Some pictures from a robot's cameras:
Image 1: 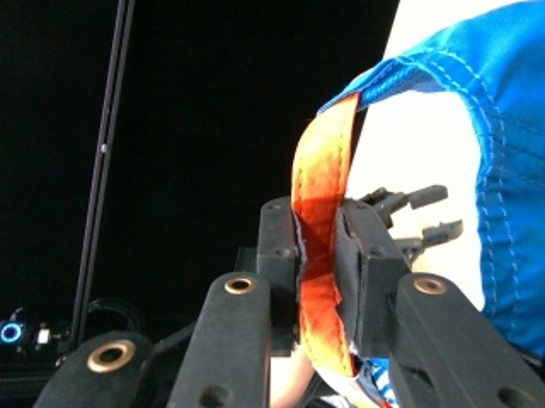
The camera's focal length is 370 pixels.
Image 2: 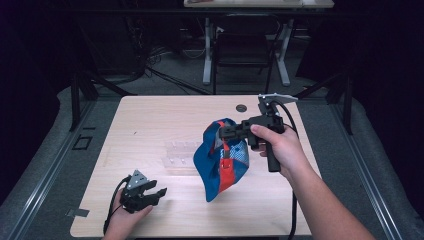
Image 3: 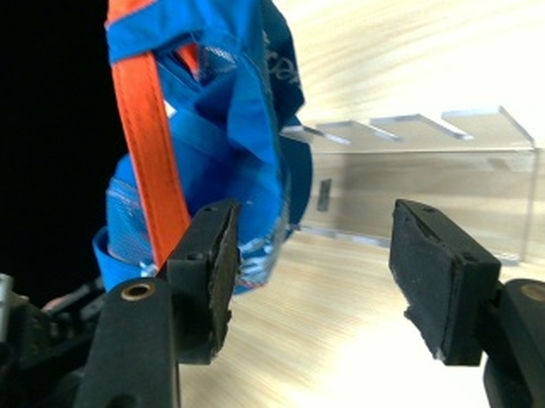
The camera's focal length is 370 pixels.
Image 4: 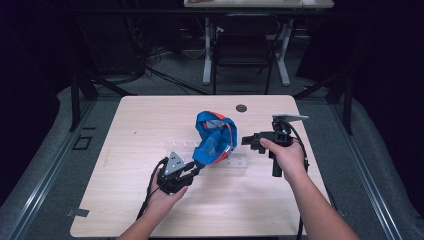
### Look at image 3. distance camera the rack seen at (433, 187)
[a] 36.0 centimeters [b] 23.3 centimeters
b

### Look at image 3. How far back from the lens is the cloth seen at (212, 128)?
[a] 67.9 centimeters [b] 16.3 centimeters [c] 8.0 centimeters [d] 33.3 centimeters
b

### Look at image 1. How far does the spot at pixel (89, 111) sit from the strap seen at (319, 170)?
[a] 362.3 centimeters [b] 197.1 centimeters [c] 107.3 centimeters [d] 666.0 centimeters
c

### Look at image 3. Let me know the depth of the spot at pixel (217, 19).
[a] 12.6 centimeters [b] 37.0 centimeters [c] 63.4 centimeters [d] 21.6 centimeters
a

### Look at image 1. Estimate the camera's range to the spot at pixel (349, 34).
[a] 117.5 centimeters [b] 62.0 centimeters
a

